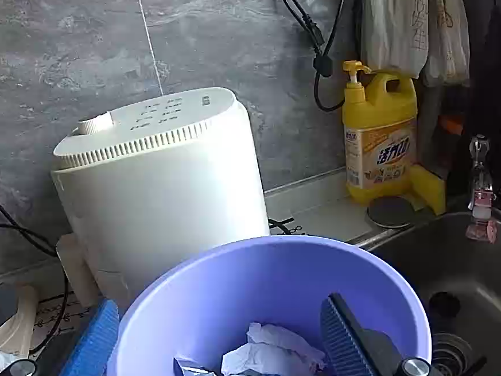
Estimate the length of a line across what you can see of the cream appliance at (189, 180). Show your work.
Physical size: about 18.8 cm
Endpoints: (72, 228), (255, 154)
Apparent size = sqrt((255 - 72)^2 + (228 - 154)^2) = 197 px
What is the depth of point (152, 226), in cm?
30.1
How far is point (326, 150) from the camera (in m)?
0.587
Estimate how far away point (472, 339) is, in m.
0.441
